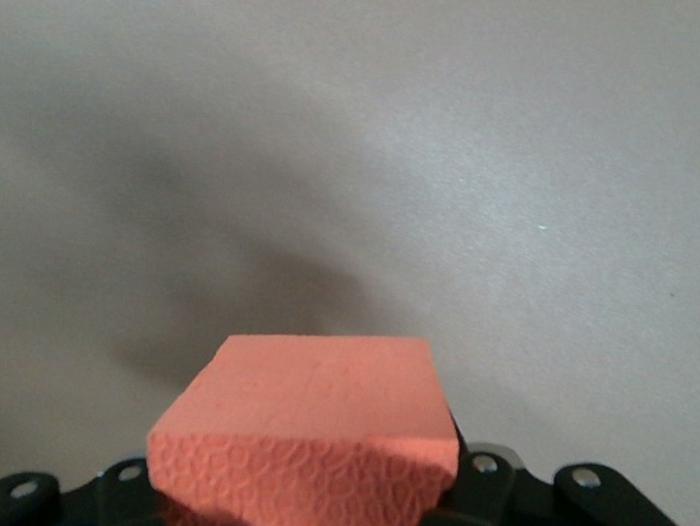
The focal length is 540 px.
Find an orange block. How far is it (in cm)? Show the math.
Position in the image: (304, 440)
Edge pixels: (148, 440), (456, 440)
Size in pixels = 456 − 148 = 308 px
True size ≈ 5.9 cm
Distance = focal length × true size / size in pixels = 540 × 5.9 / 308 = 10.3 cm
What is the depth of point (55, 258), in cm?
23.0
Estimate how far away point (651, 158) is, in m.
0.226
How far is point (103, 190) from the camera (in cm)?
22.8
